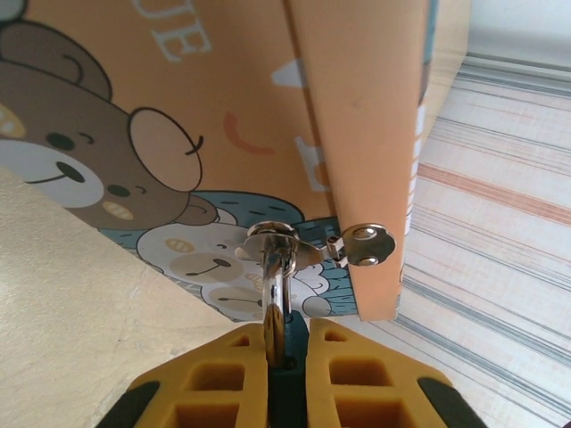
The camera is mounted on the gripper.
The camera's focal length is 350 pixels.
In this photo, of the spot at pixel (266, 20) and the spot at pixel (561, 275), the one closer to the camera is the spot at pixel (266, 20).
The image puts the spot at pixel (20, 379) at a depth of 0.159 metres.
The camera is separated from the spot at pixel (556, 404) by 0.562 metres.
